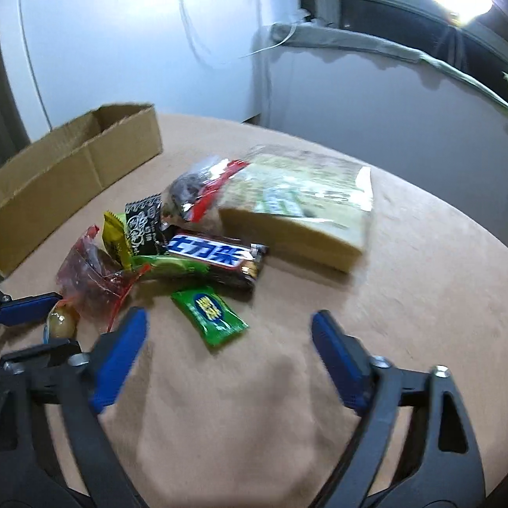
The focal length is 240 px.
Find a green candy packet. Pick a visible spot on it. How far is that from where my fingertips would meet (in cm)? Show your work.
Where the fingertips would meet: pixel (228, 313), depth ≈ 12.9 cm
Green candy packet: pixel (215, 321), depth ≈ 12.9 cm
Forward = object depth - fingertip depth = 12.9 - 12.9 = 0.0 cm
Right of the fingertips ≈ -0.7 cm
Down from the fingertips ≈ 0.5 cm
Straight-line distance = sqrt(forward^2 + right^2 + down^2) = sqrt(0.0^2 + (-0.7)^2 + 0.5^2) = 0.9 cm
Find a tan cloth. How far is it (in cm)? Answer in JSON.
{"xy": [248, 424], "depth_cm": 9.6}
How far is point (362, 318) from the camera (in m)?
0.13
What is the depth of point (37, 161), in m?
0.26
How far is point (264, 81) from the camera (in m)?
0.61
